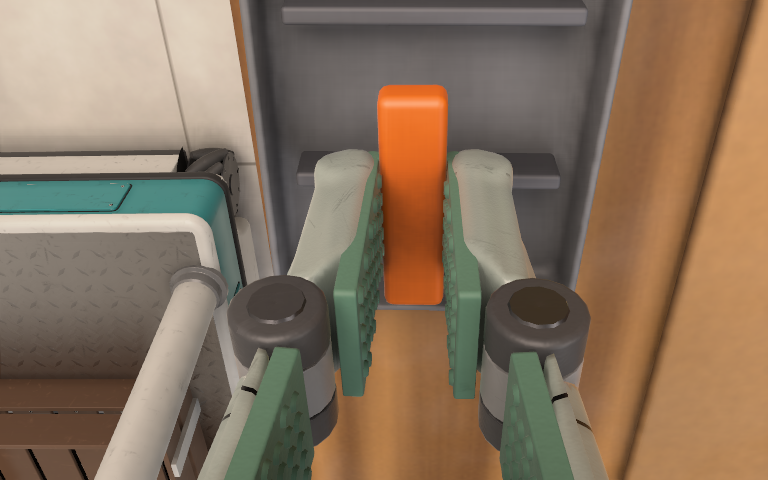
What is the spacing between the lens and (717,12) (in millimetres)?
160

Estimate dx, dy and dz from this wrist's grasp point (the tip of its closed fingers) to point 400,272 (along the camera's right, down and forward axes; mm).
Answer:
(-2, 6, 14)

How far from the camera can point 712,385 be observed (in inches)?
8.75

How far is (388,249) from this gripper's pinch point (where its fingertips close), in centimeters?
1.1

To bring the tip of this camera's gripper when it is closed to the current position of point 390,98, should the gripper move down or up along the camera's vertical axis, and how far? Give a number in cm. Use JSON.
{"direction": "up", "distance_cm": 2.6}

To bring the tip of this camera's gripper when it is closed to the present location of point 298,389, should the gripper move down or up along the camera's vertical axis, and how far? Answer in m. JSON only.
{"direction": "down", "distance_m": 0.020}

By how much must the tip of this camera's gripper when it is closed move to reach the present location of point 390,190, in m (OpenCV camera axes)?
(-0.004, -0.010, 0.002)

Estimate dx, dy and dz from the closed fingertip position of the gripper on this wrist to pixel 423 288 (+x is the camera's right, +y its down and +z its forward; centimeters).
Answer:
(0.3, 1.0, 1.6)

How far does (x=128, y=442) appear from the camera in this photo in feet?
2.26

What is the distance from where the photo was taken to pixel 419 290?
15.3 centimetres

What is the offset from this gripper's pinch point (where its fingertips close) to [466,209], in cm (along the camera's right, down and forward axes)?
(0.9, -0.6, -1.4)

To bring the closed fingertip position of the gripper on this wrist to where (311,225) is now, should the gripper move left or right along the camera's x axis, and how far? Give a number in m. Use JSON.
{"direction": "left", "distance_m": 0.018}

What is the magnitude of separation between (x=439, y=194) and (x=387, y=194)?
10 mm

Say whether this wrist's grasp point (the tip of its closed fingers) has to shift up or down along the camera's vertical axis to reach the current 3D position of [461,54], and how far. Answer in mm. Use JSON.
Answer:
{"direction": "up", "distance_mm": 44}

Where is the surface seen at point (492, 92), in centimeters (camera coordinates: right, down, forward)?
(2.6, -3.6, 17.0)

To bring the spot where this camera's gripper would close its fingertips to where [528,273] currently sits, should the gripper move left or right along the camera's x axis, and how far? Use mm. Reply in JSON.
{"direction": "right", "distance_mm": 17}

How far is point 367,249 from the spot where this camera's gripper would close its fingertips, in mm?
18

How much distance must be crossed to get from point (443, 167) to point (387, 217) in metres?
0.02

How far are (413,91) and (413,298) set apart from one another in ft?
0.15

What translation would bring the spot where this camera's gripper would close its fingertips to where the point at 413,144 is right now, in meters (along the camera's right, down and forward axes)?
(0.000, -0.018, -0.005)
